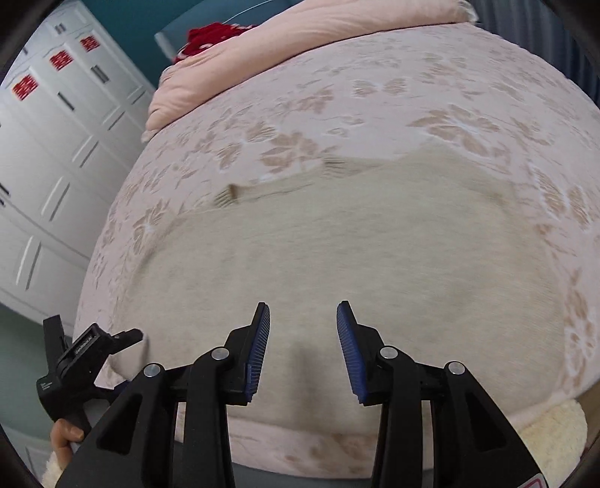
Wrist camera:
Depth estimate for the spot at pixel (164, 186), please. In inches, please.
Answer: 18.9 inches.
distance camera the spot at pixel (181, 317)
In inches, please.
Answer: 8.8 inches.
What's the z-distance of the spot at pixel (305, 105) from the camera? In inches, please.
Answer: 15.7 inches.
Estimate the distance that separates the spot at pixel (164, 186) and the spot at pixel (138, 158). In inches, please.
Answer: 20.7 inches.
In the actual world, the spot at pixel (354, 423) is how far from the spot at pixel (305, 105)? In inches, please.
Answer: 19.5 inches.
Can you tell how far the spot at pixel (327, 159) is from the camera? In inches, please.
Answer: 11.0 inches.
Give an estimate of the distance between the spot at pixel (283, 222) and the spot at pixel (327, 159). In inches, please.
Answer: 4.1 inches.
